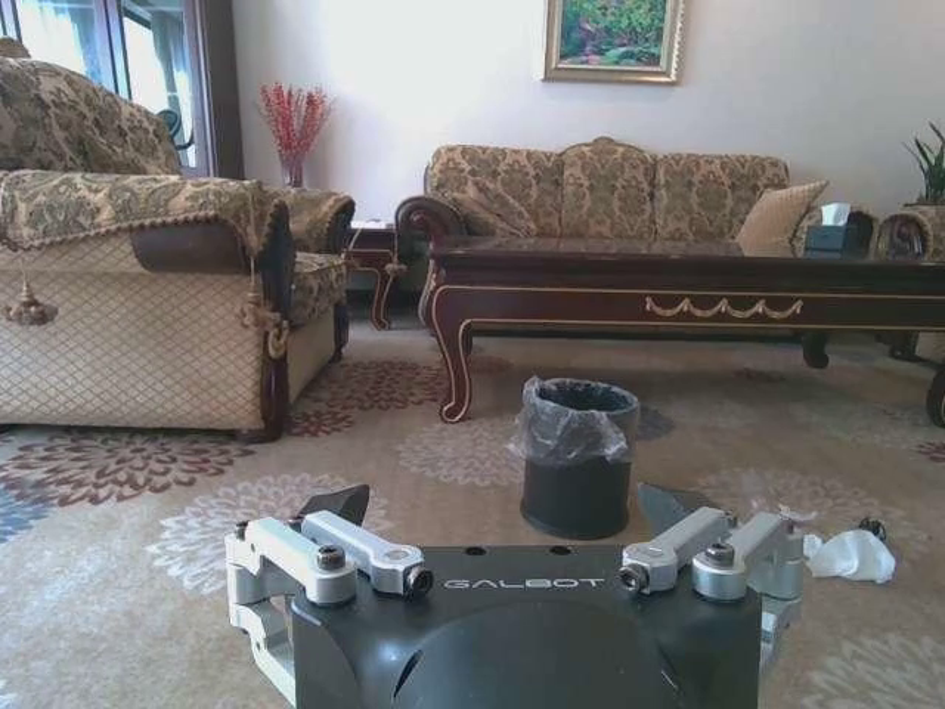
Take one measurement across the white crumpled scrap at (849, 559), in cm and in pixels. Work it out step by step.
True size: about 9.0 cm
Edges: (848, 579), (851, 529)
Size in pixels = sqrt((851 - 848)^2 + (579 - 529)^2) = 50 px
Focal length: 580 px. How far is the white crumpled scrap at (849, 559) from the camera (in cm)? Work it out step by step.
Depth = focal length * true size / size in pixels = 580 * 9.0 / 50 = 104.4 cm
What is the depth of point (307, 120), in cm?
332.9
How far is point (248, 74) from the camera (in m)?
3.35
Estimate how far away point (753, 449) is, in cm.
157.3
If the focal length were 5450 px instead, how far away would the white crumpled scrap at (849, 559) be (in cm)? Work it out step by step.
Depth = focal length * true size / size in pixels = 5450 * 9.0 / 50 = 981.0 cm
